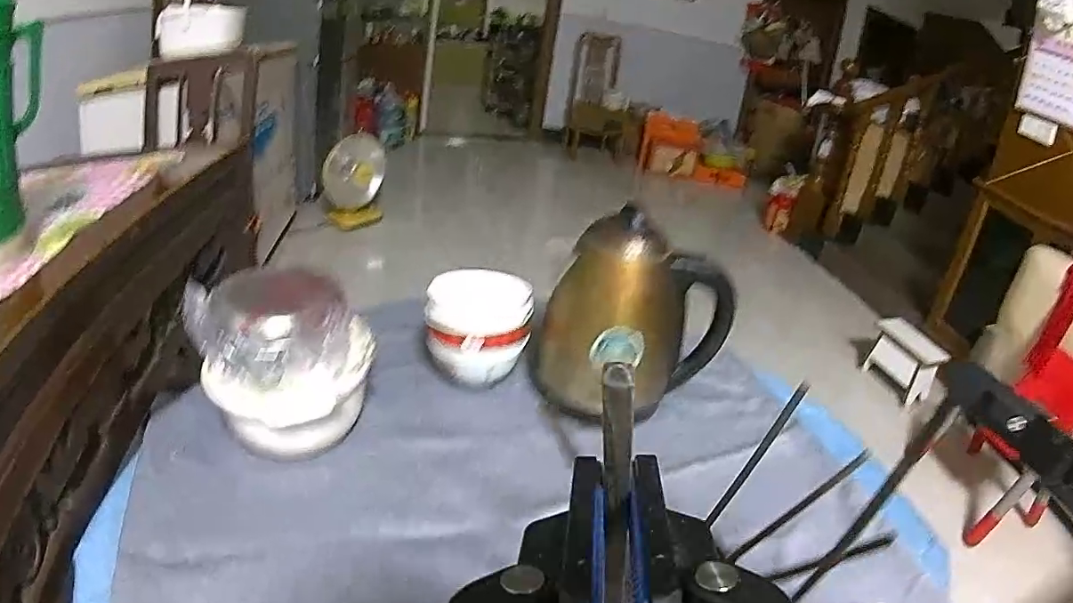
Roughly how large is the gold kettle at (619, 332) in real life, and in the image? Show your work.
Real size ≈ 21.0 cm
Edge pixels: (564, 408), (679, 253)
Apparent size = sqrt((679 - 564)^2 + (408 - 253)^2) = 193 px
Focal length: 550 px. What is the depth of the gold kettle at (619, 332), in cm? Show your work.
Depth = focal length * real size / apparent size = 550 * 21.0 / 193 = 59.8 cm
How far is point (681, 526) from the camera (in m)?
0.10
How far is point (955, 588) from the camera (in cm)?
113.6
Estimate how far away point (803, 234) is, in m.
3.29
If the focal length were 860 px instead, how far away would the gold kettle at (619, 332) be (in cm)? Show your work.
Depth = focal length * real size / apparent size = 860 * 21.0 / 193 = 93.6 cm
